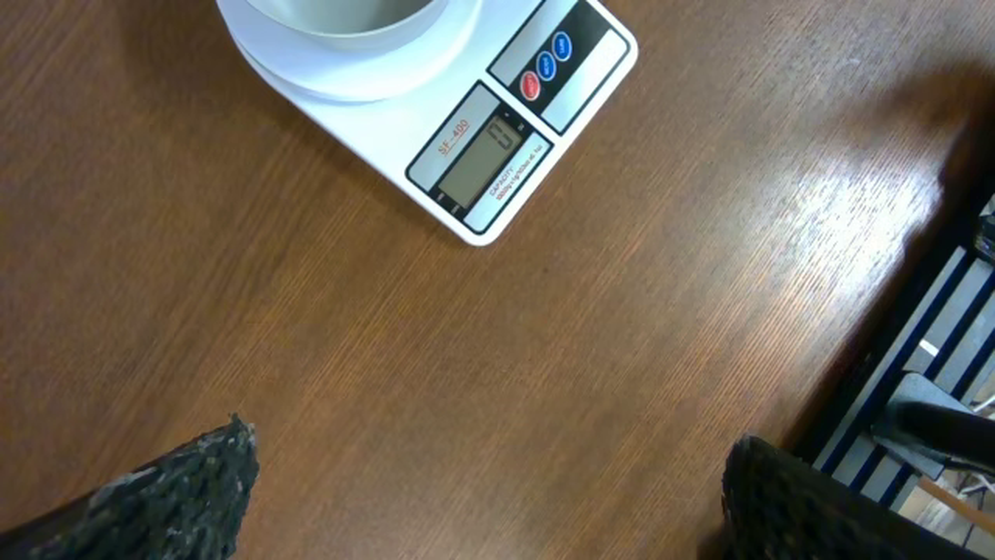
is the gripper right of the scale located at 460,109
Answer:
yep
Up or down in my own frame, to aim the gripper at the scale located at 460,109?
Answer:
Move the gripper up.
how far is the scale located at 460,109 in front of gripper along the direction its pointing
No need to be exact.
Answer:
22 cm ahead.
